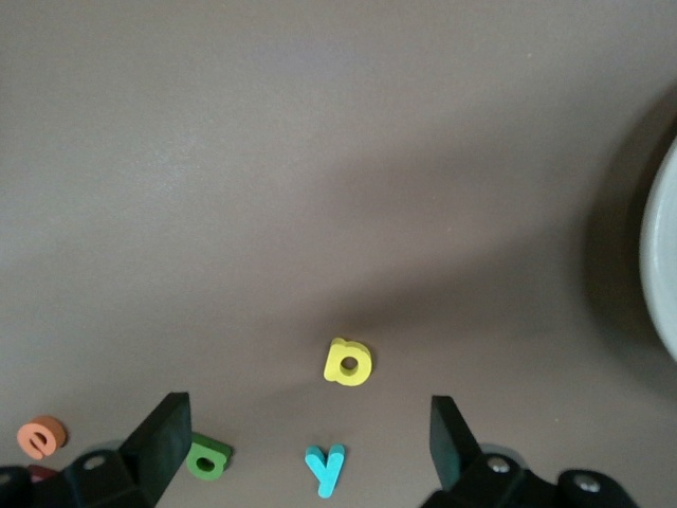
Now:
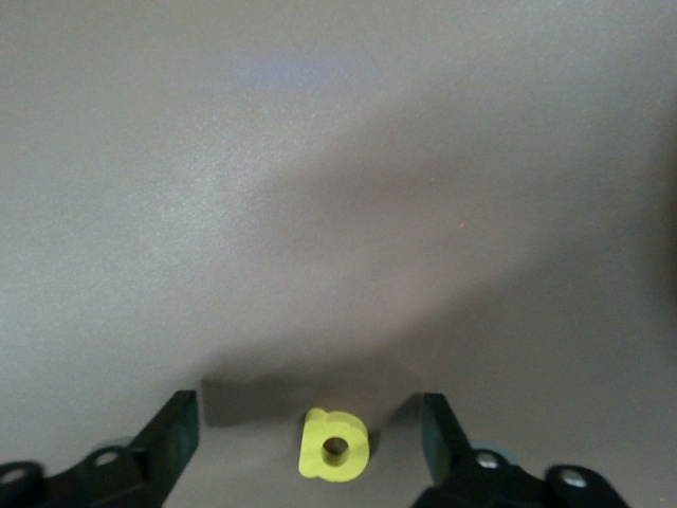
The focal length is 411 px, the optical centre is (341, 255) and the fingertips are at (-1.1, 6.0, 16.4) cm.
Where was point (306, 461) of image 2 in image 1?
[328, 371]
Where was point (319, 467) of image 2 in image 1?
[337, 375]
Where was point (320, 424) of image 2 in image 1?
[341, 348]
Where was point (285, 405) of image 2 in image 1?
[318, 333]
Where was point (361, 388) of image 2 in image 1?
[370, 327]
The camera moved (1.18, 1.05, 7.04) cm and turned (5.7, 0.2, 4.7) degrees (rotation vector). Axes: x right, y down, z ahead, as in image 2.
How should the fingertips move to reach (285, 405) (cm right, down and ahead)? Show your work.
Match in image 1: (318, 333)
Lens distortion: small
Corrected for the turn = (318, 333) rotated by (-5.7, -0.2, -4.7) degrees = (324, 378)
Parallax in x = 324 - 285 = 39 px
Pixels from centre = 324 - 341 = -17 px
Depth = (focal length × move right - pixels from centre × move ahead) / parallax = (411 × 1.18 - (-17) × 7.04) / 39 = (484.98 - (-119.68)) / 39 = 604.66 / 39 = 15.5 cm
Right of the camera = (x - centre x) × depth / focal length = (285 - 341) × 15.5 / 411 = -2.1 cm
Down from the camera = (y - centre y) × depth / focal length = (405 - 255) × 15.5 / 411 = 5.7 cm
Offset = (right, down, depth) - fingertips = (-2.1, 5.7, 15.5) - (-1.1, 6.0, 16.4) = (-1.0, -0.3, -0.9) cm
Between the fingers? yes
